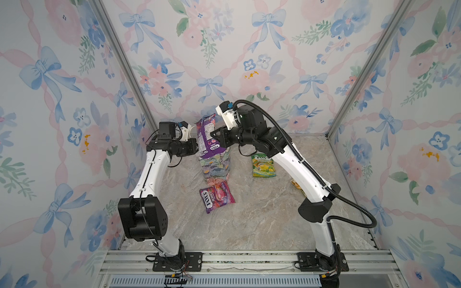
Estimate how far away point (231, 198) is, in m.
0.922
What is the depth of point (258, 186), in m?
0.988
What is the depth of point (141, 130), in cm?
106.9
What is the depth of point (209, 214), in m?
0.881
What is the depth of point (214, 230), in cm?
83.9
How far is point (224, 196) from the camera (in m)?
0.912
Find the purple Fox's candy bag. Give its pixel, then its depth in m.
(217, 195), 0.912 m
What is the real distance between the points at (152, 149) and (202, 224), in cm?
46.3
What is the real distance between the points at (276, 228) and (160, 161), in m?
0.615
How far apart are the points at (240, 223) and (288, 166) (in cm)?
47.7
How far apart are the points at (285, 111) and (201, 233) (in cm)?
85.4
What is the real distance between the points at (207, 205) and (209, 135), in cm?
38.8
